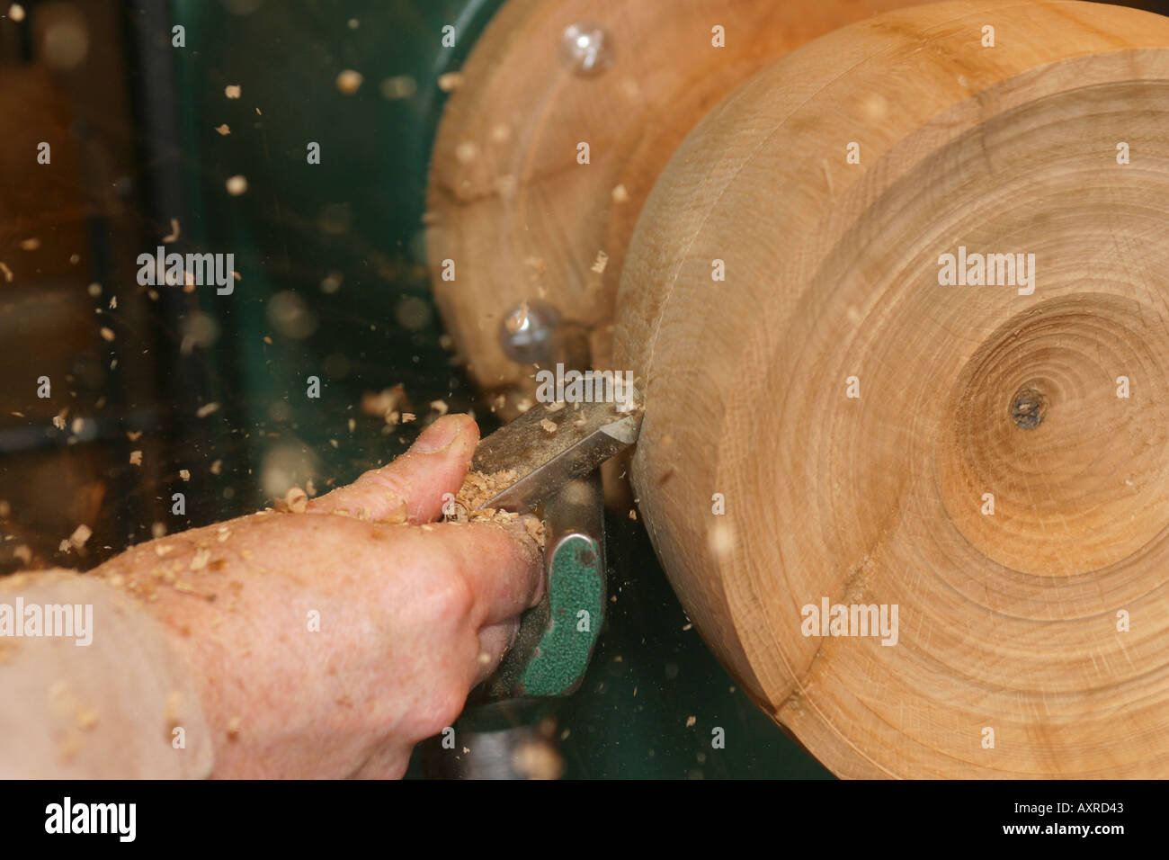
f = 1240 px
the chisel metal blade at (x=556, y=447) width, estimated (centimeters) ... 2.4
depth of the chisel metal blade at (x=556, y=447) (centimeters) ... 35.5
